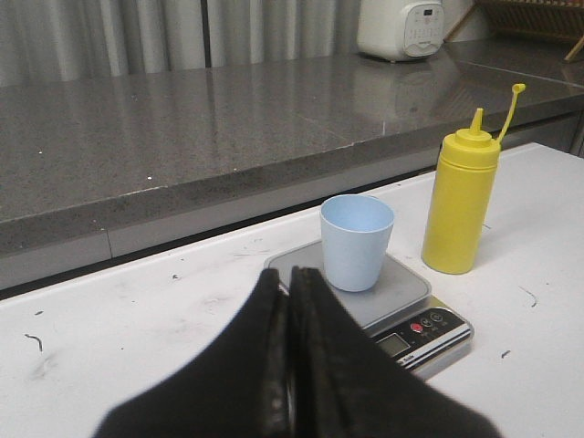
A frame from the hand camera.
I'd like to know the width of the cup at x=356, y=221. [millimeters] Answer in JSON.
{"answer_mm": 65}
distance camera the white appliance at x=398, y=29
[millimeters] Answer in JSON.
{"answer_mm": 1195}
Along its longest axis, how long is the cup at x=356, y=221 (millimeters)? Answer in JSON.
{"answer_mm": 101}
